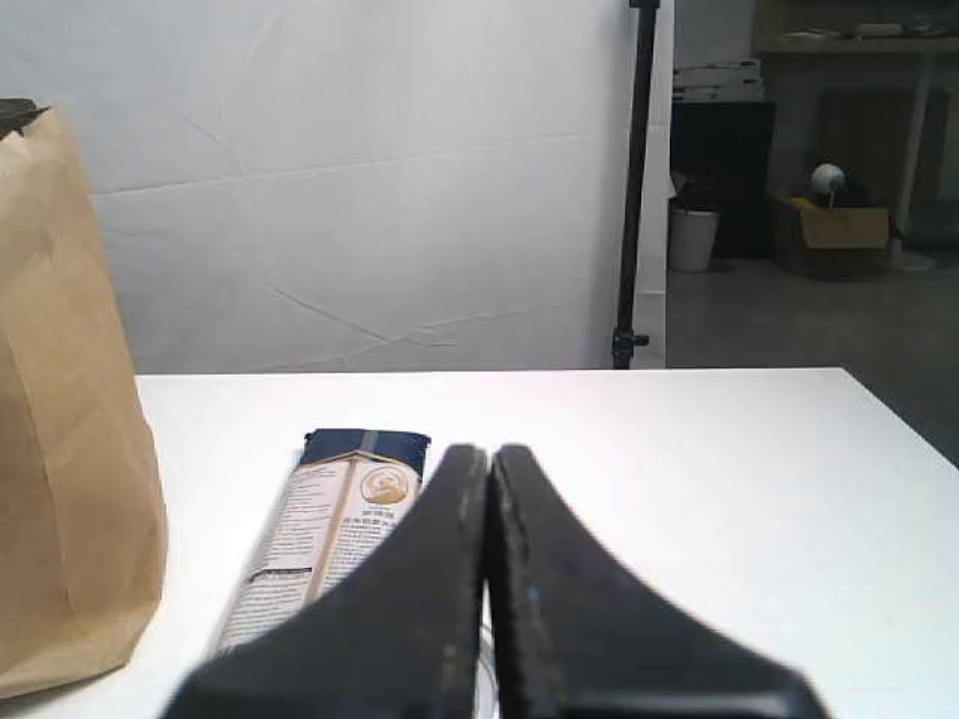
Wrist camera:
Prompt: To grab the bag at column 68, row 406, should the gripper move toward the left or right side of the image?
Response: Left.

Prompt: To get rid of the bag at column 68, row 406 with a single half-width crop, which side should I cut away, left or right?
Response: Left.

